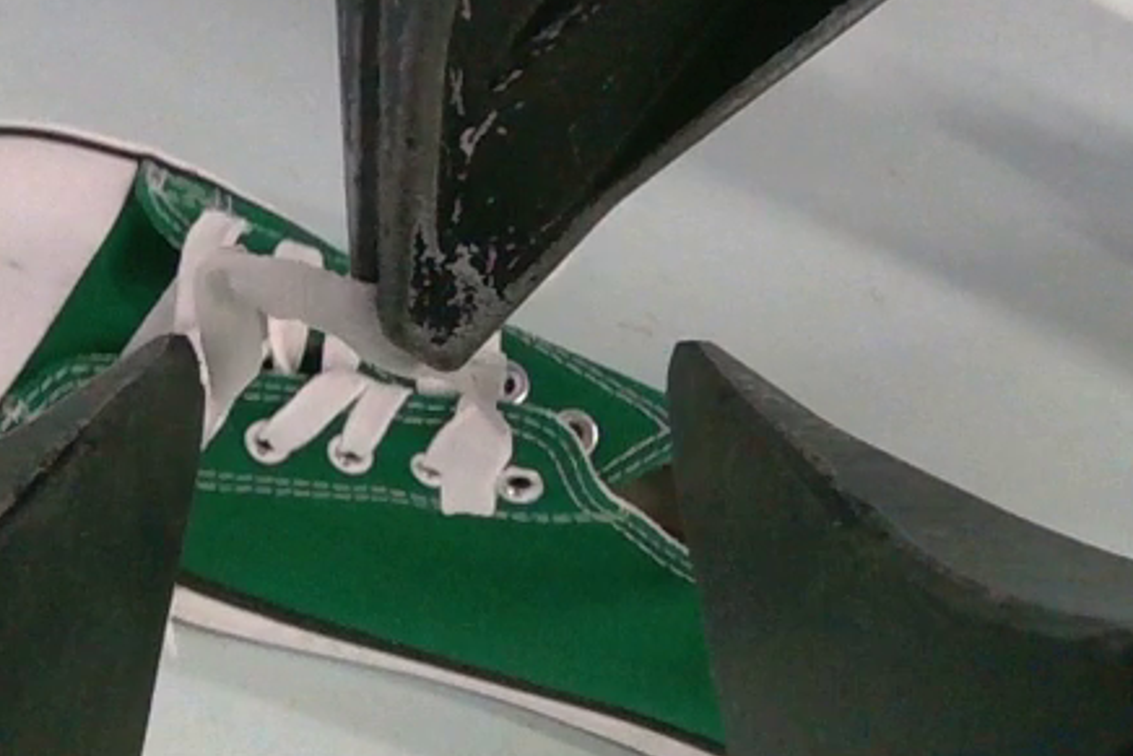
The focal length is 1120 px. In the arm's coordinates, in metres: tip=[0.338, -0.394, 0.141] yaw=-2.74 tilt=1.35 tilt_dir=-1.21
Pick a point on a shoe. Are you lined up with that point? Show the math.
Shoe: pixel (430, 539)
Going straight down, the gripper lands at: (423, 364)
Error right in the image ≈ 0.017 m
Error up in the image ≈ -0.005 m
Image right, in the arm's axes = (cos(yaw), sin(yaw)) = (cos(-2.74), sin(-2.74)) = (-0.920, -0.391)
Image up, in the arm's axes = (-sin(yaw), cos(yaw)) = (0.391, -0.920)
Move = error right × image right + error up × image up = 0.017 × (-0.920, -0.391) + (-0.005) × (0.391, -0.920) = (-0.018, -0.002) m
Goal = tip + move = (0.338, -0.394) + (-0.018, -0.002) = (0.320, -0.396) m
Length of the move = √((-0.018)² + (-0.002)²) = 0.018 m
Lined up (within 0.02 m)? 0.018 < 0.02, so yes
